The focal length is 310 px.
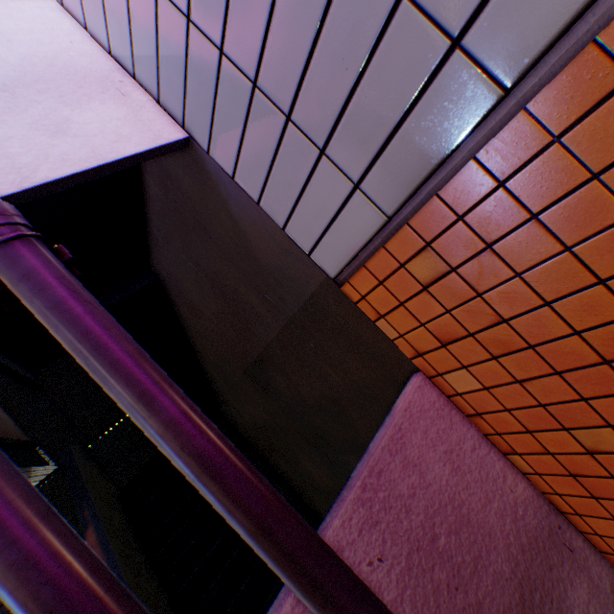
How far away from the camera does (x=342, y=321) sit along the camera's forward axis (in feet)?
8.36

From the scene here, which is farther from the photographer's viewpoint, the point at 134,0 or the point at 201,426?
the point at 134,0

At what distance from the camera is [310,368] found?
3.42 metres

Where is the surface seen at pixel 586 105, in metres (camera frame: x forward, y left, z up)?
(1.03, -0.94, 0.68)

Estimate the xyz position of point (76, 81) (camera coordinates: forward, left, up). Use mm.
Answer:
(2199, 1653, 1618)

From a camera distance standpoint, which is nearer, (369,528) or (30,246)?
(30,246)

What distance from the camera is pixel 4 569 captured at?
88 centimetres

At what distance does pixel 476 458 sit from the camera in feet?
7.12

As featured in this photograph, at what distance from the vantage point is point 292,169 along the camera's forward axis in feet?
6.42

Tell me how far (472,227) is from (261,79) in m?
1.40

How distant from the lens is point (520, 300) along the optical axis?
1.54 metres

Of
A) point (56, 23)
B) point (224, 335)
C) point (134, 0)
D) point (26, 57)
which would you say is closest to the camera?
point (134, 0)

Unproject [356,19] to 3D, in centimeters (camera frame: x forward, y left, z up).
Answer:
(129, -21, 120)

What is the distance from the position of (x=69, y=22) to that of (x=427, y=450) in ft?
13.7

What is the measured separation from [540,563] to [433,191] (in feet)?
8.17

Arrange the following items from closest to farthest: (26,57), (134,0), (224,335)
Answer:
(134,0)
(26,57)
(224,335)

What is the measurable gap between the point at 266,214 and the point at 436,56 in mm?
1448

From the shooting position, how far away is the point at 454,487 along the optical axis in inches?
79.1

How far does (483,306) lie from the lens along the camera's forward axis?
1.69 metres

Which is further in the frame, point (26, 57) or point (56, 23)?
point (56, 23)

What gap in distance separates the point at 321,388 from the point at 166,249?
105 inches

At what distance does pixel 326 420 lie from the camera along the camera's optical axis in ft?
13.1

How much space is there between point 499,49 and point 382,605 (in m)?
2.14
